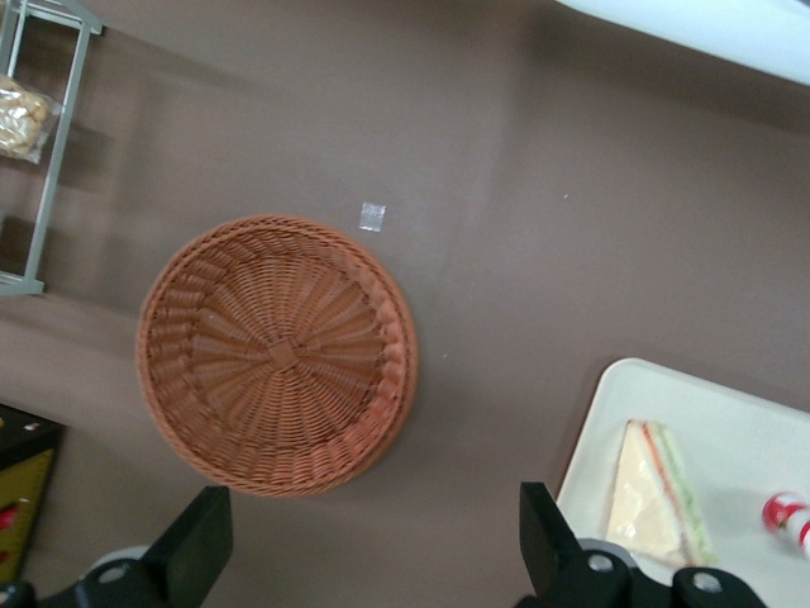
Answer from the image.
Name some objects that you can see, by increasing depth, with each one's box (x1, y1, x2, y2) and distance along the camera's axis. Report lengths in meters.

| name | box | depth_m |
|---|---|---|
| round wicker basket | [137, 215, 418, 495] | 0.548 |
| white tray | [558, 358, 810, 608] | 0.554 |
| wrapped sandwich | [606, 421, 716, 569] | 0.560 |

